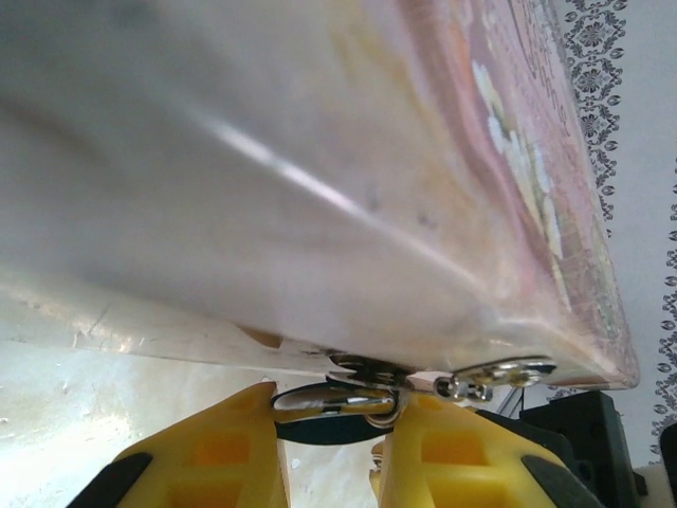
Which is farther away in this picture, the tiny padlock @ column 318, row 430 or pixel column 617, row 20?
pixel column 617, row 20
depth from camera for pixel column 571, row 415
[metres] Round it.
0.17 metres
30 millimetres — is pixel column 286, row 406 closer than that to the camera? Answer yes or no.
no
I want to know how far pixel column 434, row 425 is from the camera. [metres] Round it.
0.07 metres
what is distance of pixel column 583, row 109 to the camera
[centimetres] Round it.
57 centimetres
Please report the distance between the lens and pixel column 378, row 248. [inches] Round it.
2 inches
